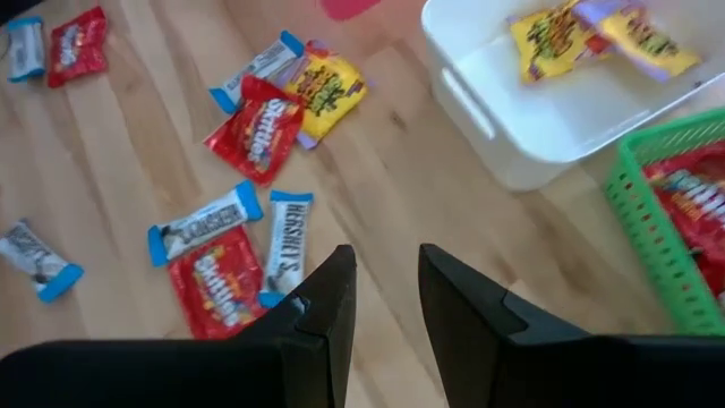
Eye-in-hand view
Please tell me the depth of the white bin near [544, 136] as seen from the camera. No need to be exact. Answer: Roughly 28 cm from the viewpoint.
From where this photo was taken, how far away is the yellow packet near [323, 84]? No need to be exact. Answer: It's 31 cm away.
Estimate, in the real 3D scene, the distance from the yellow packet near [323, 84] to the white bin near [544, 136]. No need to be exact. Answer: It comes to 18 cm.
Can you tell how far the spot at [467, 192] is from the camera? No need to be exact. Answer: I'd say 28 cm.
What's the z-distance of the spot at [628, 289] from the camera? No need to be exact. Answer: 24 cm.
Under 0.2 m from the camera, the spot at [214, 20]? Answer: no
